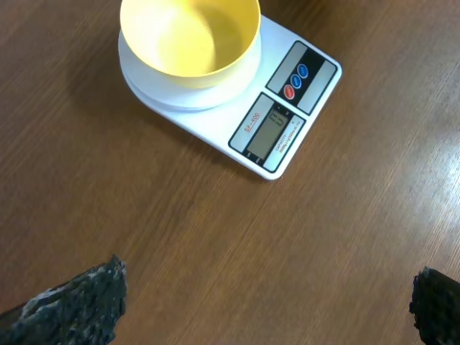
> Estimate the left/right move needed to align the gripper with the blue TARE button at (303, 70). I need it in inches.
1.2 in to the right.
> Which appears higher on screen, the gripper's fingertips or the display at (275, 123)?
The display at (275, 123).
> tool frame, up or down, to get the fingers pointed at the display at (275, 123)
Down.
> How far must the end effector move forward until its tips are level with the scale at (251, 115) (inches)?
About 9.5 in.
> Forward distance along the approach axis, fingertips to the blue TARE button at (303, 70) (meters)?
About 0.279 m.
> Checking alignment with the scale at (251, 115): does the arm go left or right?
Left.
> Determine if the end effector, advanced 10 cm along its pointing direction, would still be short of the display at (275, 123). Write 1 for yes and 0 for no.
1
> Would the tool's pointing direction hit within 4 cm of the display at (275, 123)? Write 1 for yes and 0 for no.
1
